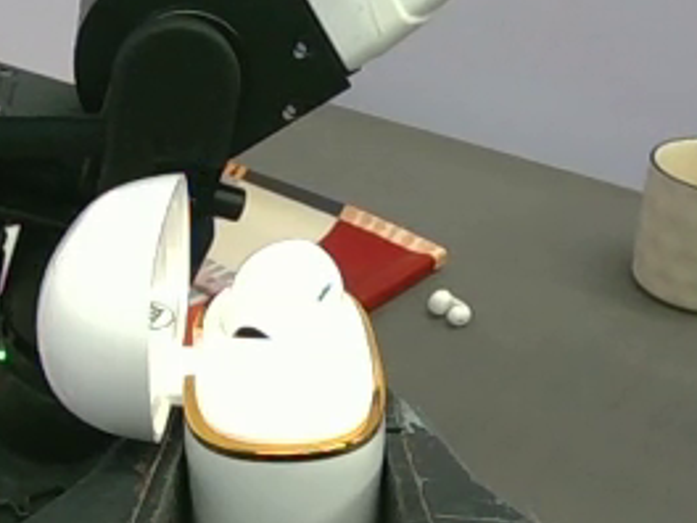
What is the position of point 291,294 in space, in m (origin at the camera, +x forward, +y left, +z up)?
(0.123, 0.007, -0.004)

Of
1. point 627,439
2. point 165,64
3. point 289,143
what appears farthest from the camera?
point 289,143

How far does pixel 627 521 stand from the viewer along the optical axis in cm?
49.8

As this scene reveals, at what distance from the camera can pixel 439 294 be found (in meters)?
0.65

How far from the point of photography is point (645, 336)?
0.64 m

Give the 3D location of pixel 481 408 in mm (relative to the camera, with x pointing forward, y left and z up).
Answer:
(571, -73, -81)

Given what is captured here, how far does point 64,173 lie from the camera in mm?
289

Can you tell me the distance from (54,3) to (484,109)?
39.2 centimetres

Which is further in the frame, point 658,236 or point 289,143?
point 289,143

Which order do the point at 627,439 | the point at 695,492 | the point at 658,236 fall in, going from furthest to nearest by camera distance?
the point at 658,236, the point at 627,439, the point at 695,492

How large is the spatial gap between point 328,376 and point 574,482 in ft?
1.44

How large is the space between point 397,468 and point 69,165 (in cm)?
19.6

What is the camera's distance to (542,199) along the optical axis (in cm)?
80.6

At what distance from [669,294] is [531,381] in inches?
5.31

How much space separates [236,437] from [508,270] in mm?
613

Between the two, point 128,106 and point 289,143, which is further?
point 289,143

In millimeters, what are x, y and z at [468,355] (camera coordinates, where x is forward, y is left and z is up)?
(615, -70, -56)

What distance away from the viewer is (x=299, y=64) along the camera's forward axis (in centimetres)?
27.1

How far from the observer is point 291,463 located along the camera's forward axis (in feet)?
0.34

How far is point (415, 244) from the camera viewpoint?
27.71 inches

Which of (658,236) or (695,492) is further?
(658,236)

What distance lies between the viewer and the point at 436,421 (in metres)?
0.56
